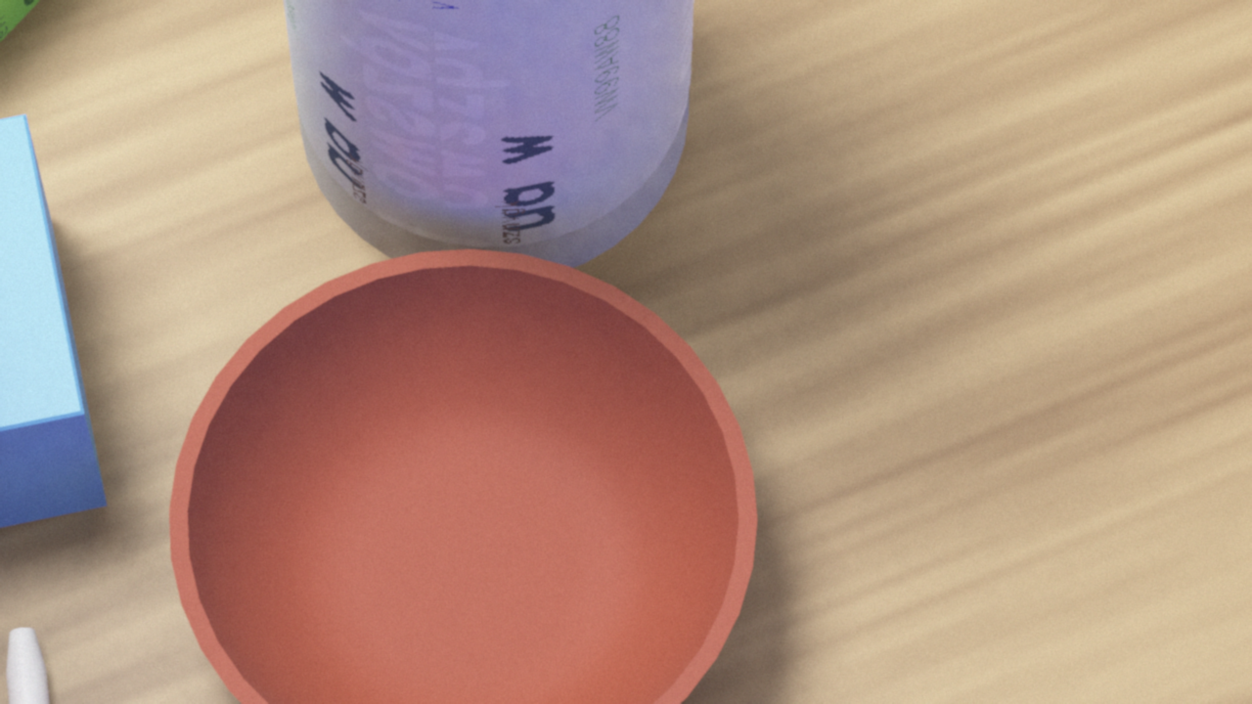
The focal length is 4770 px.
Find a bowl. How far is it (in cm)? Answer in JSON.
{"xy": [463, 495], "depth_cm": 80.1}
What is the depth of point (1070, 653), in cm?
79.4
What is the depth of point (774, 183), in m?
0.83
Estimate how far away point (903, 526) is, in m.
0.80
